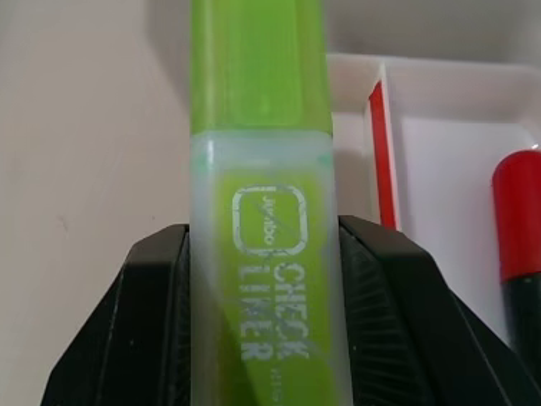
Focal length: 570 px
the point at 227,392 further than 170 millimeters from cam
No.
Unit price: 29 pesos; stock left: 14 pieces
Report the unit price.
29 pesos
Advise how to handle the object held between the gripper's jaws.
Grip it gently around the barrel and keep its cap on so the ink doesn't dry out or leave marks.
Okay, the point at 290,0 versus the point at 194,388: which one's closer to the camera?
The point at 194,388.
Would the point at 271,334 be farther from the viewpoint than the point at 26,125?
No.
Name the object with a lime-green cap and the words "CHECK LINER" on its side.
A highlighter pen
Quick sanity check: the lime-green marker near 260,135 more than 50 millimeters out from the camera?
Yes.
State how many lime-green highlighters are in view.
There is one lime-green highlighter.
